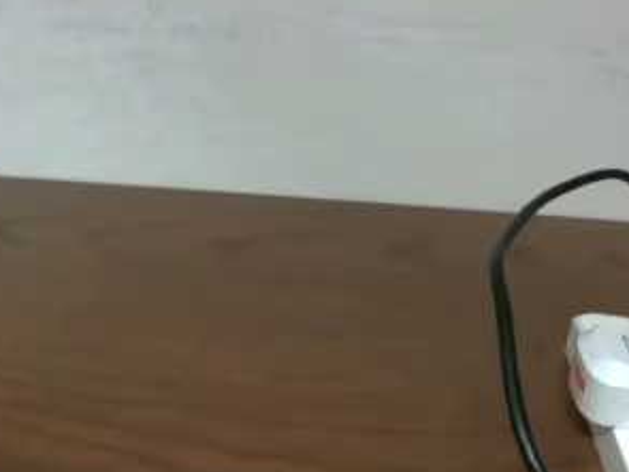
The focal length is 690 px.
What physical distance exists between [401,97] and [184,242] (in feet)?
0.710

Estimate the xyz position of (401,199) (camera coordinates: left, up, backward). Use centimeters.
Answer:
(-7.9, 3.2, -62.6)

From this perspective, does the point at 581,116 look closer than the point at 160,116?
Yes

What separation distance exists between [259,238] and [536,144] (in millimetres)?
248

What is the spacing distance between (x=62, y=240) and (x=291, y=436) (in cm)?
28.9

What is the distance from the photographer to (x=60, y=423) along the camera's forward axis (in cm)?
35.7

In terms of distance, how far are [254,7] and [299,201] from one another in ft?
0.538

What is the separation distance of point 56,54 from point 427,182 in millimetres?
338

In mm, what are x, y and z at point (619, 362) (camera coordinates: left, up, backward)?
(-143, -59, -315)

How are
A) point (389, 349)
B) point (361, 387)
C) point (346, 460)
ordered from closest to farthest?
point (346, 460) < point (361, 387) < point (389, 349)

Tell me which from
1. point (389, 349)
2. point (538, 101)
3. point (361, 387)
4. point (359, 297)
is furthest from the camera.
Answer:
point (538, 101)

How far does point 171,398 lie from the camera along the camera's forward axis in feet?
1.238

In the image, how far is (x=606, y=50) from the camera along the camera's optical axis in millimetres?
550

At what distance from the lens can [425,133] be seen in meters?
0.599

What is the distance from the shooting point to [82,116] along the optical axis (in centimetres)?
63.0

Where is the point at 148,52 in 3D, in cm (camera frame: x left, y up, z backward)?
(13.9, 15.3, -60.0)

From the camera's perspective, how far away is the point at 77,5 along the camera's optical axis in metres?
0.590

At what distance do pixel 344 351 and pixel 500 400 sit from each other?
0.318ft

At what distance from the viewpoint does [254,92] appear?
603 millimetres

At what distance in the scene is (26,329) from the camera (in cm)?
43.6

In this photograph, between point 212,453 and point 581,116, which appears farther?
point 581,116

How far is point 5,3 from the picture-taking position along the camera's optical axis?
1.957ft

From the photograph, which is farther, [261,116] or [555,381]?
[261,116]
